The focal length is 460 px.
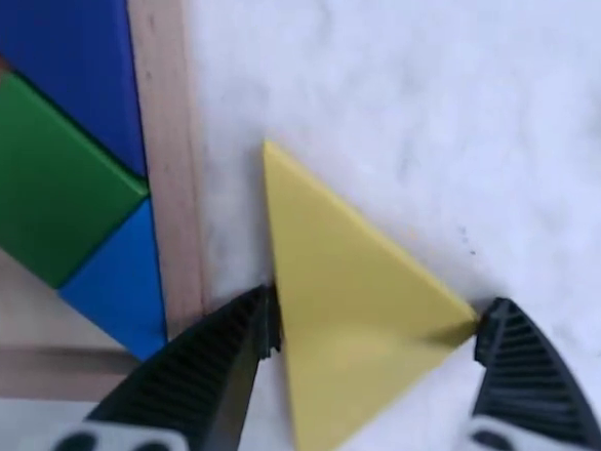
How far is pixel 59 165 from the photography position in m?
0.097

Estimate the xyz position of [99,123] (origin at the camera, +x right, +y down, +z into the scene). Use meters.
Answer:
(-0.040, -0.020, 0.093)

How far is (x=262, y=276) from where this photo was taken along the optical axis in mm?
115

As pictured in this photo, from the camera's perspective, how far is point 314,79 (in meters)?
0.095

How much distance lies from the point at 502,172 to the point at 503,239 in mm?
16

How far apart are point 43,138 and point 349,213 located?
6.5 centimetres

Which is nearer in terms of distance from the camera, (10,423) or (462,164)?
(462,164)

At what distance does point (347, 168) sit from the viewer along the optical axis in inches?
4.02

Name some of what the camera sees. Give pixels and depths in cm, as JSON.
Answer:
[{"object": "green square", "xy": [40, 173], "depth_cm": 9.8}, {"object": "yellow triangle", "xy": [348, 327], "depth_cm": 11.3}, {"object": "small blue triangle", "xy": [113, 286], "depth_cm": 10.8}, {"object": "large blue-violet triangle", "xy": [62, 49], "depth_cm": 8.8}]

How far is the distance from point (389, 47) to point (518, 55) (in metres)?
0.025

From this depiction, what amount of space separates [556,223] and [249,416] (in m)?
0.097

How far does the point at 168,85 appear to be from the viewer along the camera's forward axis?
0.090 meters

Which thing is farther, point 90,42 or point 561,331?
point 561,331

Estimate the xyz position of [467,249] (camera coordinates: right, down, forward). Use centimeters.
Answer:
(3.9, 0.6, 10.8)

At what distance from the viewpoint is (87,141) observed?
0.310ft

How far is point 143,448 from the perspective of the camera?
0.239 feet

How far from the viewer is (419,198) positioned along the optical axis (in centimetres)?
10.4
